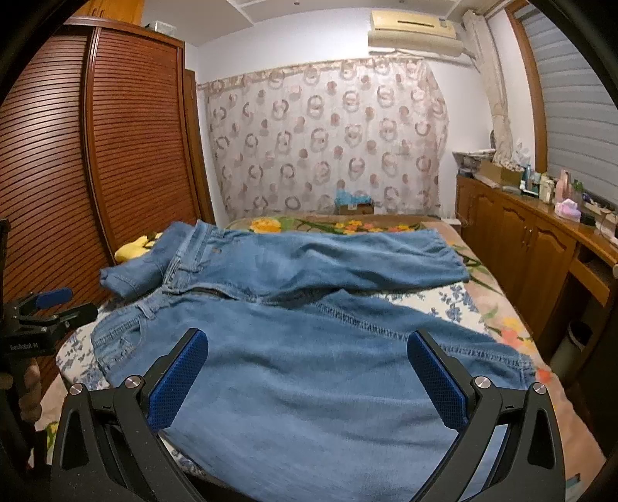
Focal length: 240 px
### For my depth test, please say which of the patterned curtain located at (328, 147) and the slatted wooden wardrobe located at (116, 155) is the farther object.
patterned curtain

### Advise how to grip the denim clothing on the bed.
Pinch a fold or edge gently, then lift slowly.

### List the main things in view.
In view are denim clothing, a bed with floral fabric, a wooden wardrobe, a patterned curtain, an air conditioner, wooden cabinets, a window blind and gripper jaws.

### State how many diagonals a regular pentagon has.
A regular pentagon has five diagonals.

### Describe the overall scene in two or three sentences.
This is a bedroom with denim clothing spread out across a bed covered in floral fabric. A slatted wooden wardrobe stands on the left, a patterned curtain hangs at the back beneath an air conditioner, and wooden cabinets topped with assorted items run along the right. Black gripper jaws with blue pads reach in at the bottom.

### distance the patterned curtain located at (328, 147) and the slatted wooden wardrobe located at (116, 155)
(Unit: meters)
1.63

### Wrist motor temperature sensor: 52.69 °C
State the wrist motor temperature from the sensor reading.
52.69 °C

